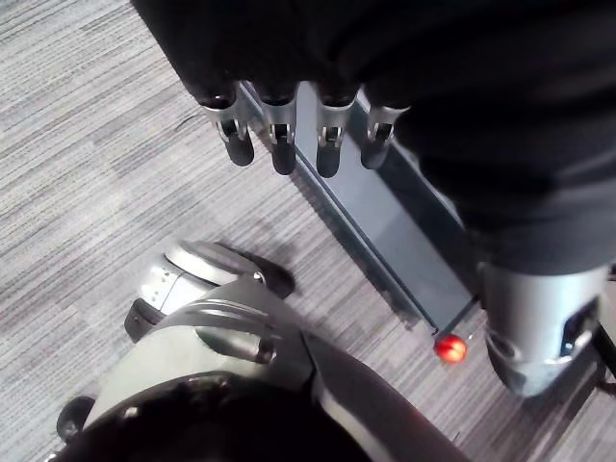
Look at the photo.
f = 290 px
> Depth estimate for the spot at <86, 224>, please. Tell me briefly.
About 516 mm.
> Please give distance of the spot at <86, 224> from the spot at <183, 167>. Tell me briefly.
I get 194 mm.
> What's the distance from my viewpoint to the spot at <284, 244>? Tell me briefly.
Close to 586 mm.
> Depth to the spot at <38, 322>, please. Tell me briefly.
Around 488 mm.
> what depth is the spot at <183, 167> at
Tell me briefly.
The depth is 556 mm.
